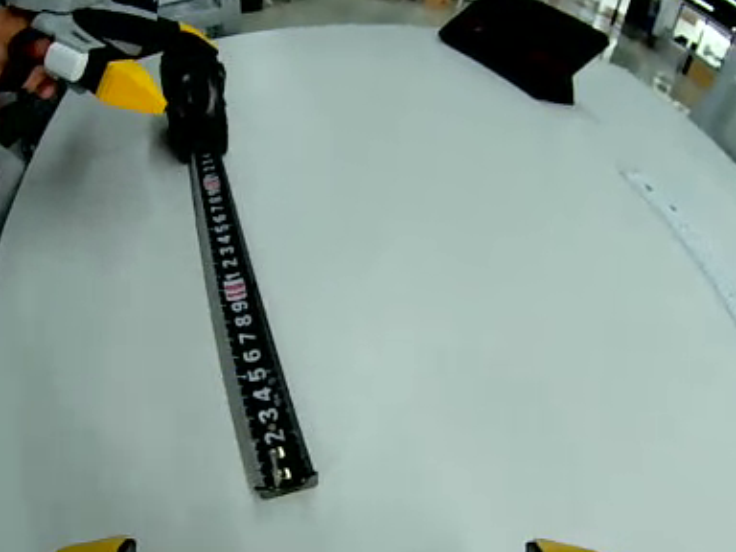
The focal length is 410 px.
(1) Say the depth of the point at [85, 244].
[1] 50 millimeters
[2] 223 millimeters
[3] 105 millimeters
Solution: [2] 223 millimeters
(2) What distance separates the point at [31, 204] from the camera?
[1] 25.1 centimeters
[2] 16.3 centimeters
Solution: [1] 25.1 centimeters
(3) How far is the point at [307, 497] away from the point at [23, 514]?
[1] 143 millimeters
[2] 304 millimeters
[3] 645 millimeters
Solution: [1] 143 millimeters
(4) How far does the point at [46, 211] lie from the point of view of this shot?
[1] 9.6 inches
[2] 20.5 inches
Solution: [1] 9.6 inches
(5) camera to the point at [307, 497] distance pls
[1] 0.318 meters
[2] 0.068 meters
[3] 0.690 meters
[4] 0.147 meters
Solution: [4] 0.147 meters
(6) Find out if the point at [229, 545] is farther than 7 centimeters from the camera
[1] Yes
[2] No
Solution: [1] Yes
